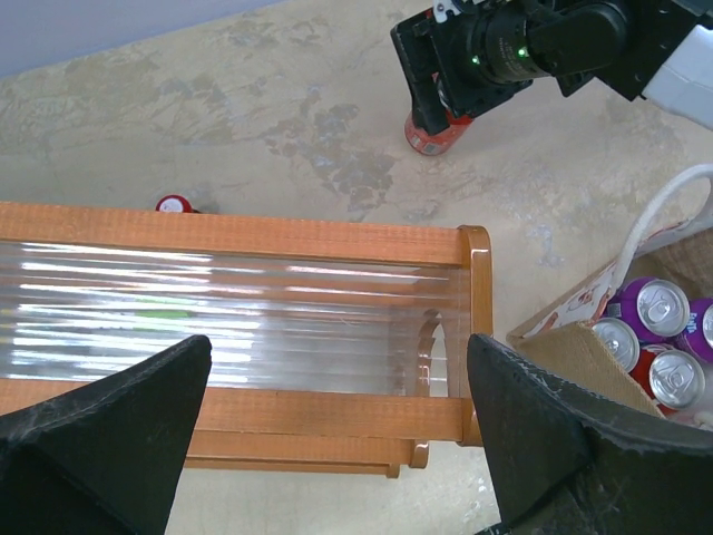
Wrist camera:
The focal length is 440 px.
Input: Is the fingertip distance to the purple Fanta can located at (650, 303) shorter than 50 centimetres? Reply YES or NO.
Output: YES
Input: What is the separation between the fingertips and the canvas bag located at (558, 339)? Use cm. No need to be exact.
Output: That's about 32 centimetres.
